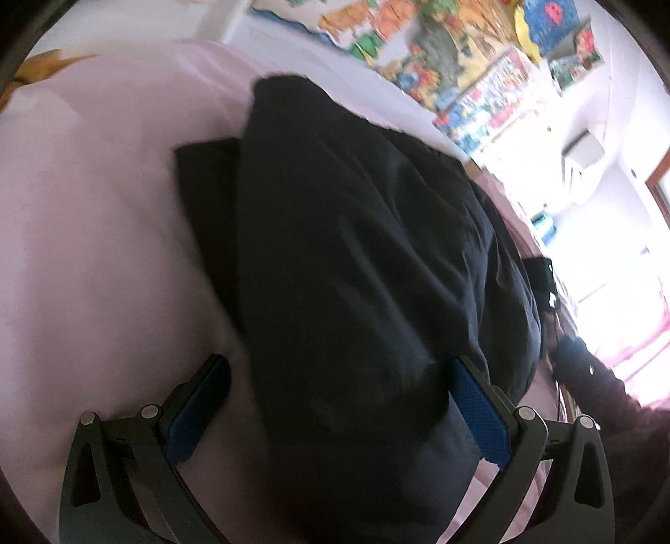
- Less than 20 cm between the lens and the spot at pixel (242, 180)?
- yes
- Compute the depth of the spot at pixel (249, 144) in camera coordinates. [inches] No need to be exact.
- Estimated at 4 in.
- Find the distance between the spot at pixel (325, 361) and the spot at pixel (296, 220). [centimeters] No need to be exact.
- Estimated: 5 cm.
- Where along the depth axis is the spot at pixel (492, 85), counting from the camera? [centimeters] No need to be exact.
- That's 36 cm.
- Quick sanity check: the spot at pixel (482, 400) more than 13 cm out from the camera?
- no
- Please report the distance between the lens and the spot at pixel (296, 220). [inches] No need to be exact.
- The depth is 4 in.
